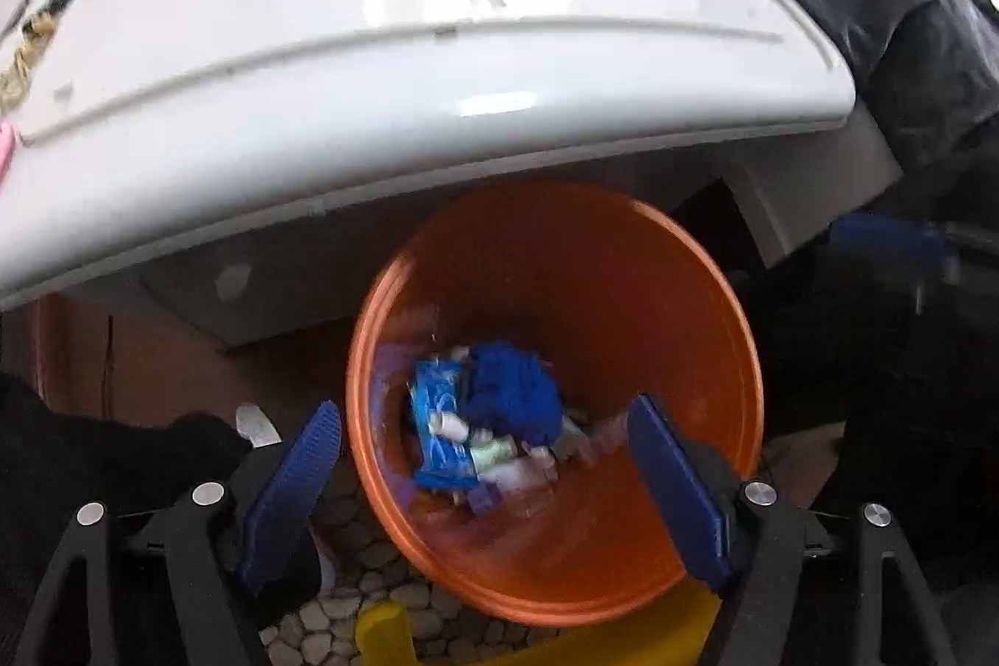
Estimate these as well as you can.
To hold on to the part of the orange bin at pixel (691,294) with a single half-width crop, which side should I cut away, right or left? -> left
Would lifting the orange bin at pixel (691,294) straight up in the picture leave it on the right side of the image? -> yes
